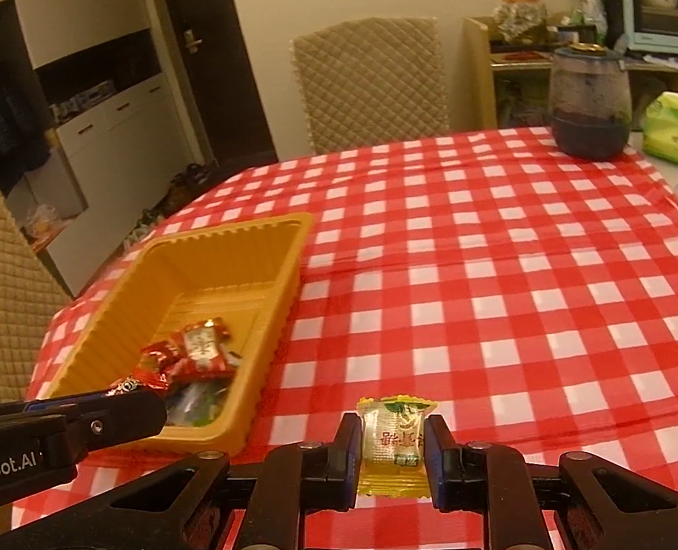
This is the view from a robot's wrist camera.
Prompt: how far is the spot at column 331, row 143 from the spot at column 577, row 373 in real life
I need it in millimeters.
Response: 1178mm.

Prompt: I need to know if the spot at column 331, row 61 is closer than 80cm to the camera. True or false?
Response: False.

